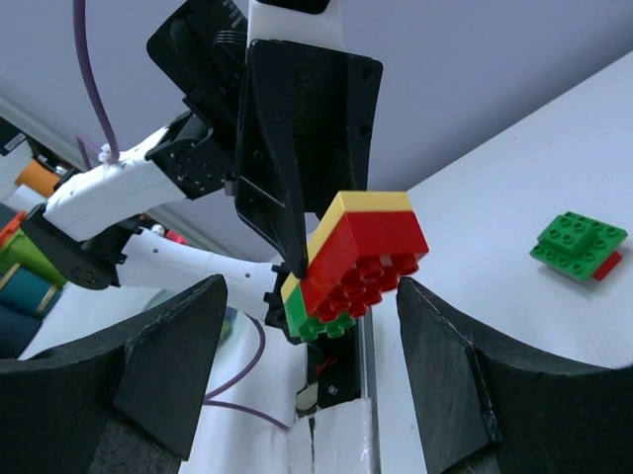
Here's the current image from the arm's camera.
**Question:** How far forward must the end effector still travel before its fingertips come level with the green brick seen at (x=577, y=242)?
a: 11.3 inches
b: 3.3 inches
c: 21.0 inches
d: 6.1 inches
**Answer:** d

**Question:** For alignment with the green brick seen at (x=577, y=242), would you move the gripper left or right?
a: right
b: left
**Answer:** a

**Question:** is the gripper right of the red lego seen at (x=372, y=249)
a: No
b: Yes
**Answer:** a

